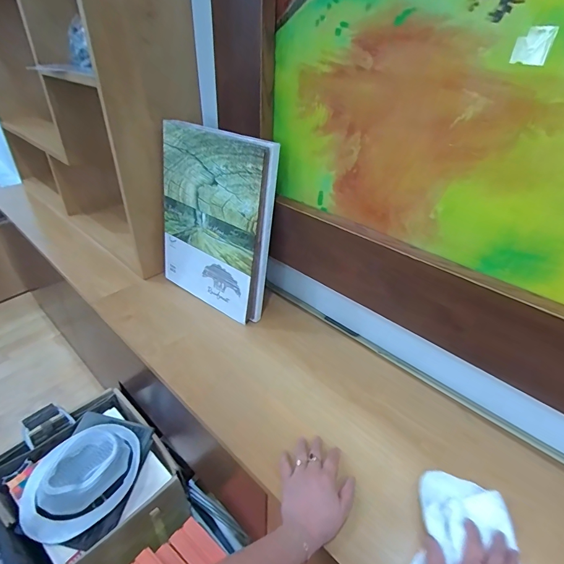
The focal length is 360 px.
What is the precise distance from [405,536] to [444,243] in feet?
1.46

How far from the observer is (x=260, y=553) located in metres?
0.42

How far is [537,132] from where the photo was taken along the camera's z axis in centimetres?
43.9

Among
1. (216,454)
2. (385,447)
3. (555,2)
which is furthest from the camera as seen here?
(216,454)

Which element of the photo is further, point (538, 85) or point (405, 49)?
point (405, 49)

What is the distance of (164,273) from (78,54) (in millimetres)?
633

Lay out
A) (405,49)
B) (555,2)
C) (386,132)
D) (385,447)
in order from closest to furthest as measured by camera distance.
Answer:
(555,2), (405,49), (386,132), (385,447)

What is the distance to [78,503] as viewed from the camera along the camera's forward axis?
827mm

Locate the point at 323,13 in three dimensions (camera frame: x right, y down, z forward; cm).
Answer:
(6.6, -42.8, 57.3)

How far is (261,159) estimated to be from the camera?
0.69 m

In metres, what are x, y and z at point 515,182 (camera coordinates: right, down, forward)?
(0.308, -0.131, 0.475)

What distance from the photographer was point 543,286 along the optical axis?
0.49 meters

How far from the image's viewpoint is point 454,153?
1.687ft

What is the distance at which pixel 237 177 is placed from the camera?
0.74 m

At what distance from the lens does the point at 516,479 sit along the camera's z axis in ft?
1.89

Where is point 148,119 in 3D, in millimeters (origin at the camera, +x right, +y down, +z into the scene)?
(-323, -393, 871)

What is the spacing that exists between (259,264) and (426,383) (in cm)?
42.6

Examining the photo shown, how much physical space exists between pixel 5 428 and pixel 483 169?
163.5 cm

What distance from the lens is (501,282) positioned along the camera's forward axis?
0.52m

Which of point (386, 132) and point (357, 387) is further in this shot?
point (357, 387)

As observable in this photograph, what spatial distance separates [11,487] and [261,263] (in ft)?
2.69

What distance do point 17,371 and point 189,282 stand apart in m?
1.05

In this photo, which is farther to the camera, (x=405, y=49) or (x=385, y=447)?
(x=385, y=447)
